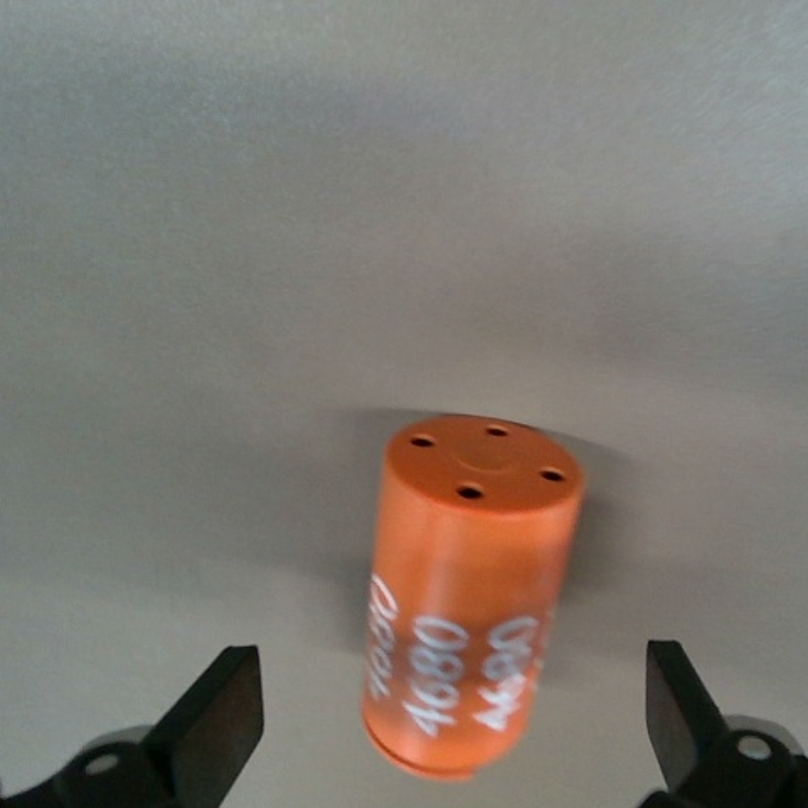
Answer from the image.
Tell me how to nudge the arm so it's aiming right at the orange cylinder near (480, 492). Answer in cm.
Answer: 1 cm right, then 5 cm up
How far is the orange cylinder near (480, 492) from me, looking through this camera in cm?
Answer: 14 cm
